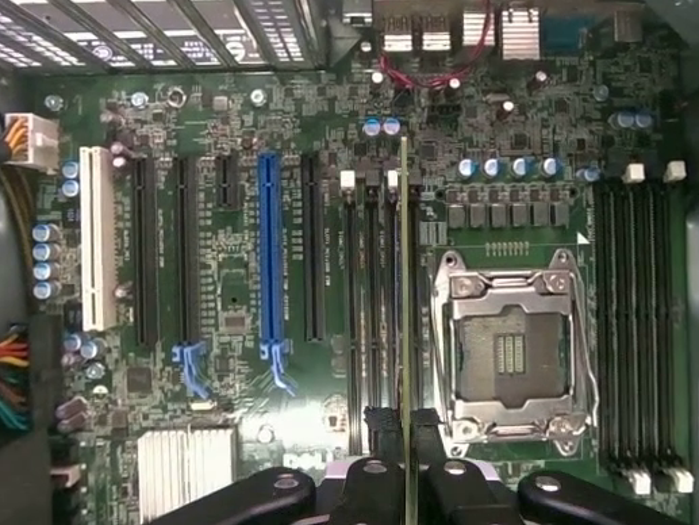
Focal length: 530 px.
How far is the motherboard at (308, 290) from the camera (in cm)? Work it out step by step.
Actual span ≈ 31.6 cm
Edges: (43, 303), (683, 273)
Span in pixels = sqrt((683 - 43)^2 + (303 - 273)^2) = 641 px
Depth = focal length * actual span / span in pixels = 530 * 31.6 / 641 = 26.1 cm
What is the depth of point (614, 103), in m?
0.267
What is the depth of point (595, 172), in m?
0.259
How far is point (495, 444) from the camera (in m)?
0.262
